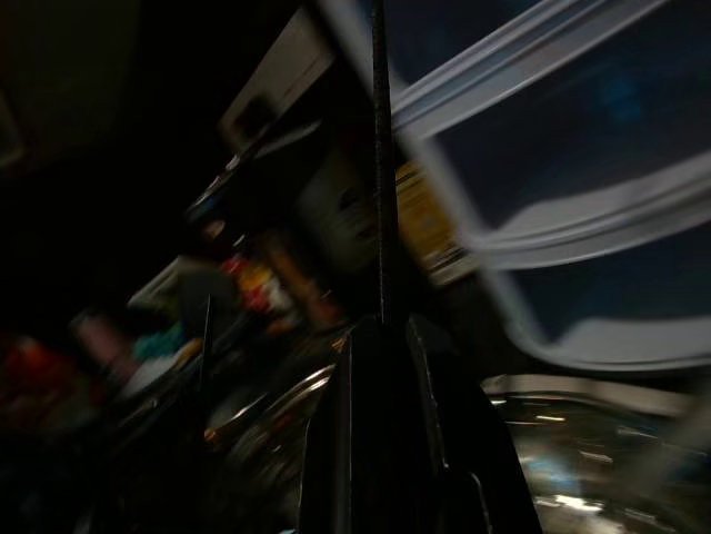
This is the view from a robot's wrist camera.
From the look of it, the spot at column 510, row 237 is 257 millimetres from the camera.
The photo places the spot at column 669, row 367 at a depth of 246 millimetres.
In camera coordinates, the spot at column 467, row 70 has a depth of 223 millimetres.
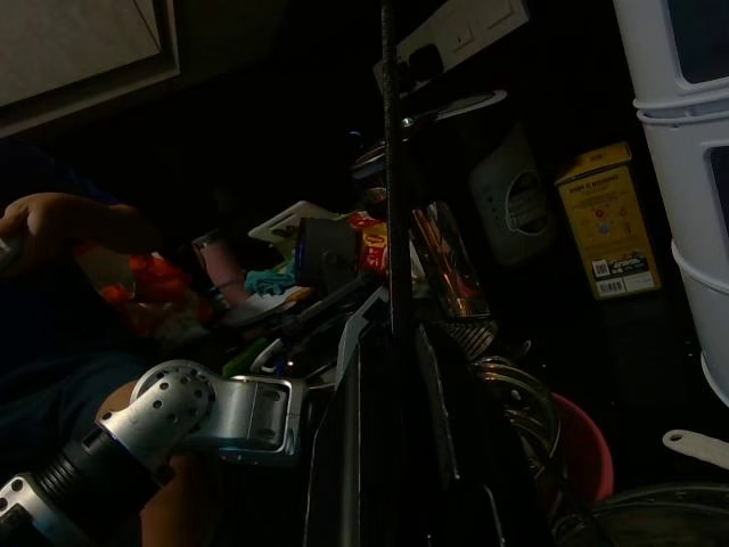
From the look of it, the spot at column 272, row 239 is 1065 millimetres from the camera.
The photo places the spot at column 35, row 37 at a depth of 738 millimetres.
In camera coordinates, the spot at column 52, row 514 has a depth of 234 millimetres.
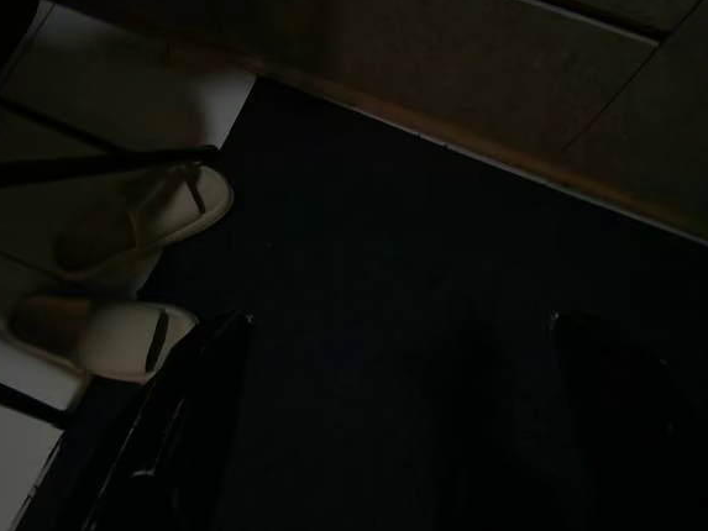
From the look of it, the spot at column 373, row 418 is 639 millimetres from the camera.
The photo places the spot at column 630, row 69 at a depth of 472 millimetres.
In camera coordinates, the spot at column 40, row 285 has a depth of 670 millimetres.
